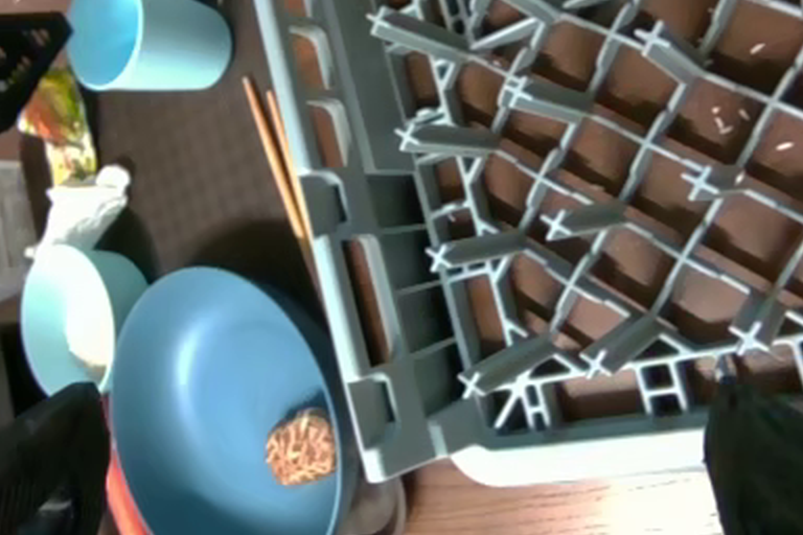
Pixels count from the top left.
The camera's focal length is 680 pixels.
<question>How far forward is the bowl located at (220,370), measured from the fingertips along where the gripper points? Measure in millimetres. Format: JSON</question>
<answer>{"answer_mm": 304}</answer>
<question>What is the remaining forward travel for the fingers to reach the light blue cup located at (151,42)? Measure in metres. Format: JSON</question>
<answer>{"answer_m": 0.327}</answer>
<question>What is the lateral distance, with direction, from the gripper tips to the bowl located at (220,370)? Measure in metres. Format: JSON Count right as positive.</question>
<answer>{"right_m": -0.135}</answer>
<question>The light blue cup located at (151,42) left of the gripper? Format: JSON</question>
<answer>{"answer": true}</answer>
